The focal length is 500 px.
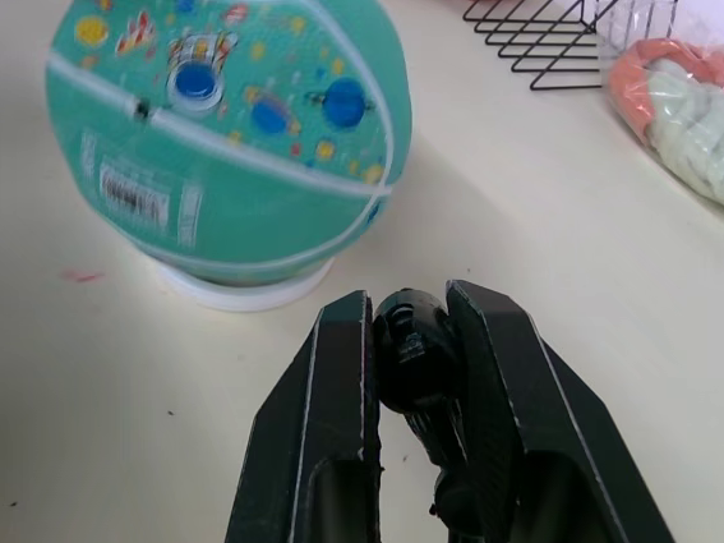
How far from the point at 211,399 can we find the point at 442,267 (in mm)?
162

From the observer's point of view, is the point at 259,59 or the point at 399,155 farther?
the point at 399,155

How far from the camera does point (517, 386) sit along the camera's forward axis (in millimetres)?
67

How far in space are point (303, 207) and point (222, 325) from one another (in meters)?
0.10

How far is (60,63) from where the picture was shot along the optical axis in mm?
197

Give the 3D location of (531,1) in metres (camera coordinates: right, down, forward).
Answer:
(0.215, -0.342, 0.628)

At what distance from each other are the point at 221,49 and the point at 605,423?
0.18 m

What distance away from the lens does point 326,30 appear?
19.6 centimetres

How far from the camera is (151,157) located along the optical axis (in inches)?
7.54

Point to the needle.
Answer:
(414,343)

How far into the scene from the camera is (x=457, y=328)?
0.301 feet

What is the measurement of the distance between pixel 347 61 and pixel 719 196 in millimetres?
355

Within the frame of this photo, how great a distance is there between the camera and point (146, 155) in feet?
0.63

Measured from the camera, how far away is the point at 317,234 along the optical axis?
0.734 ft

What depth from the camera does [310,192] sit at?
8.15 inches

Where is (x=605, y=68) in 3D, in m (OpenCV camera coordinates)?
(0.263, -0.219, 0.534)

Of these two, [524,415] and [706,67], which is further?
[706,67]

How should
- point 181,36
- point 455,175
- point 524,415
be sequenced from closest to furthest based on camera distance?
point 524,415 < point 181,36 < point 455,175
